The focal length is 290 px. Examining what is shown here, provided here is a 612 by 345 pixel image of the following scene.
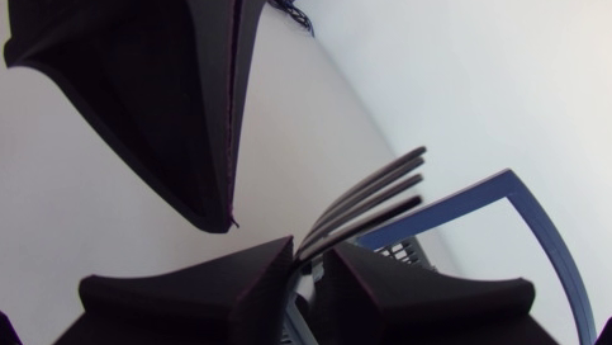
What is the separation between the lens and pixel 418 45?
0.656 m

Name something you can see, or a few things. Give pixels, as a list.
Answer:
- fork [360,201]

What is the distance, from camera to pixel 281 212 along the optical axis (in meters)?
0.306

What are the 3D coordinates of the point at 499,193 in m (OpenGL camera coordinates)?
(0.088, -0.010, -0.110)

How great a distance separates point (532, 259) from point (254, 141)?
0.692 meters

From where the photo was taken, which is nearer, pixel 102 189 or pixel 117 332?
pixel 117 332

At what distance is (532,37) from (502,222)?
1.525 ft

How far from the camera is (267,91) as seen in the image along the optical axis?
1.405ft

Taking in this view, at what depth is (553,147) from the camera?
486 mm

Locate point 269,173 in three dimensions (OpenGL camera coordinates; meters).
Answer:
(-0.042, -0.001, -0.327)

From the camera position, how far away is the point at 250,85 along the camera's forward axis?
0.400 metres

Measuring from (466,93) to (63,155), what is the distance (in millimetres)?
745

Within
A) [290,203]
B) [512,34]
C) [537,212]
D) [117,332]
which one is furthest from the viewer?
[512,34]

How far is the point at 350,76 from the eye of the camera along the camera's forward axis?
0.775 metres

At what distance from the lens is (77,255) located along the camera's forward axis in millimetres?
137

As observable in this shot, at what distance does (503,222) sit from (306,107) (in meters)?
0.535

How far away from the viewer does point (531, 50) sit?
488 millimetres

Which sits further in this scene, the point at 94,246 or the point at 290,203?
the point at 290,203
